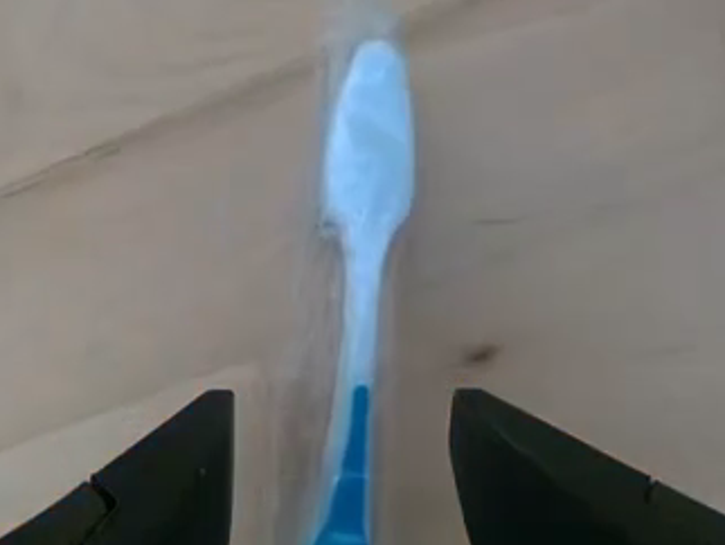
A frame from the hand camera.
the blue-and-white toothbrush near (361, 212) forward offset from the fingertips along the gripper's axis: 0.020 m
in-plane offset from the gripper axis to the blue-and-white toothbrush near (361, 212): right by 0.005 m / up by 0.026 m
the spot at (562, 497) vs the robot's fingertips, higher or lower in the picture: lower
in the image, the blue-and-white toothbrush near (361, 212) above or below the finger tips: above
